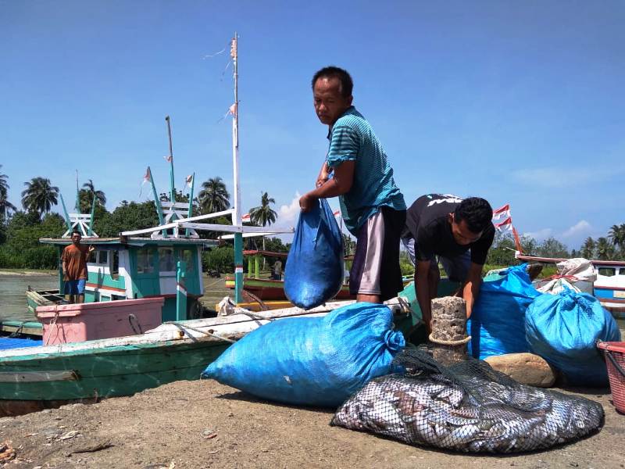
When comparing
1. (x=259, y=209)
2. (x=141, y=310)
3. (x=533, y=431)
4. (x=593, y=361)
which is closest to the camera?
(x=533, y=431)

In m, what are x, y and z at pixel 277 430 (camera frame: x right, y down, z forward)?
(-0.18, 1.02, 2.56)

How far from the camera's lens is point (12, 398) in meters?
4.25

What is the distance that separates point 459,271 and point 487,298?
0.43m

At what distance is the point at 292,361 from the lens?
277 cm

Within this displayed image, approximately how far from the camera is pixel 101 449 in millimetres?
2340

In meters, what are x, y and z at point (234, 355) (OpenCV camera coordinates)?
(-0.49, 0.76, 3.08)

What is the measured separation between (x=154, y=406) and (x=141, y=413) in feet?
0.48

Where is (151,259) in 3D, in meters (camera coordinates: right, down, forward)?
(-3.32, 0.52, 10.09)

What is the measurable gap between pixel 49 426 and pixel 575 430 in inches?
107

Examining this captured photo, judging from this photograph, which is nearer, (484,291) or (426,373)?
(426,373)

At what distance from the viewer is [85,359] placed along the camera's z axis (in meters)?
3.79

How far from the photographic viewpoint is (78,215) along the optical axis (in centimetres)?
1620

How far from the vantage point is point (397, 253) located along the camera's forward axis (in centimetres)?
320

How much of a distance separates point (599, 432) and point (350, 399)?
129 centimetres

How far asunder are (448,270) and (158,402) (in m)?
2.59

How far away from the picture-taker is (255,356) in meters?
2.97

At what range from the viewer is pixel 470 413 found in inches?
88.7

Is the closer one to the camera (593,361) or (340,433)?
(340,433)

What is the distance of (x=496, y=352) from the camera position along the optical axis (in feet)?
12.3

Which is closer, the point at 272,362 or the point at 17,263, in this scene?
the point at 272,362

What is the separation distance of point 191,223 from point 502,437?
8.64 m

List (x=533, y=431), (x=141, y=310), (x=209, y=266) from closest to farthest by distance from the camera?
(x=533, y=431) → (x=141, y=310) → (x=209, y=266)
